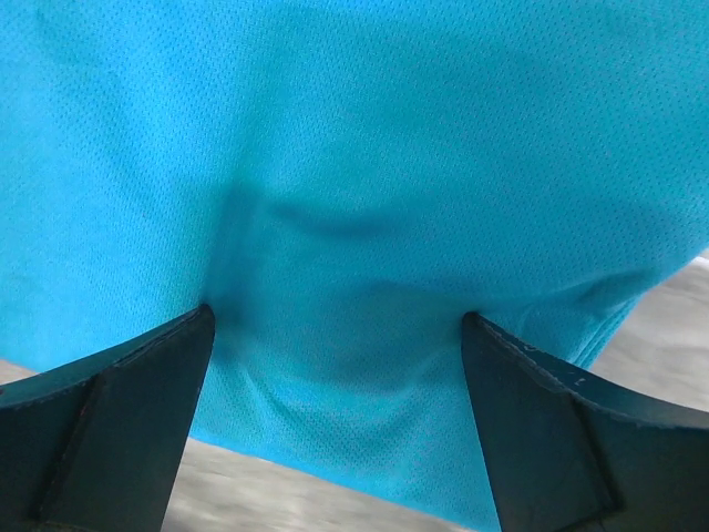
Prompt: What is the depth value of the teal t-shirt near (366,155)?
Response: It's roughly 12.4 cm from the lens.

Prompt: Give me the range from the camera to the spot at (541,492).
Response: It's 8.5 cm away.

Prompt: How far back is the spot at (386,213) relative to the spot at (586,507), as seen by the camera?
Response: Just about 5.9 cm.

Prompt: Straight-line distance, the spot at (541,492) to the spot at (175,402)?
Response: They're about 9.3 cm apart.

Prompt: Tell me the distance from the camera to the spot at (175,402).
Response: That's 12.0 cm.

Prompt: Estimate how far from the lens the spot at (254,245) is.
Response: Looks like 13.8 cm.

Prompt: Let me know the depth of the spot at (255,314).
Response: Maybe 14.7 cm.

